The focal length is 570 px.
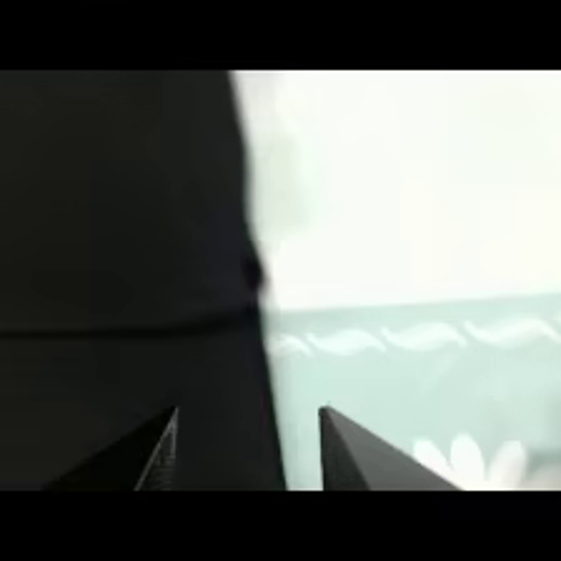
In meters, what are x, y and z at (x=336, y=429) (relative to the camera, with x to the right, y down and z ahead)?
(0.028, 0.036, 0.173)

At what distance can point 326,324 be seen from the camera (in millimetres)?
284

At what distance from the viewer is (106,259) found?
0.308m

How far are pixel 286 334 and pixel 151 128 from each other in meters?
0.120

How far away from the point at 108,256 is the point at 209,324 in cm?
6.5

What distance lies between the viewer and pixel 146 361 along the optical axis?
33.0 centimetres

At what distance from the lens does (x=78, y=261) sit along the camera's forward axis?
0.314 m

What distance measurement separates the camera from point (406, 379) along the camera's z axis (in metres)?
0.280

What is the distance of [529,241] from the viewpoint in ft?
0.771

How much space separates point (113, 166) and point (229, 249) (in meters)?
0.070

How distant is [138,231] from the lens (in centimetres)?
29.5

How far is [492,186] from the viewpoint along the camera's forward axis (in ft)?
0.760

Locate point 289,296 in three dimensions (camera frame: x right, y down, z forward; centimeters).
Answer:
(2.3, -0.7, 28.4)

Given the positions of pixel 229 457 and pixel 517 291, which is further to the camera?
pixel 229 457

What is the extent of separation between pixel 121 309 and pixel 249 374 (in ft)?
0.262

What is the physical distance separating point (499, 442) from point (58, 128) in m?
0.264

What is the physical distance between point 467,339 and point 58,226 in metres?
0.214

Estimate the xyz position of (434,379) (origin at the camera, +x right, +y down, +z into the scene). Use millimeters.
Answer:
(92, 33, 276)

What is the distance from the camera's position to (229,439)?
1.092 feet
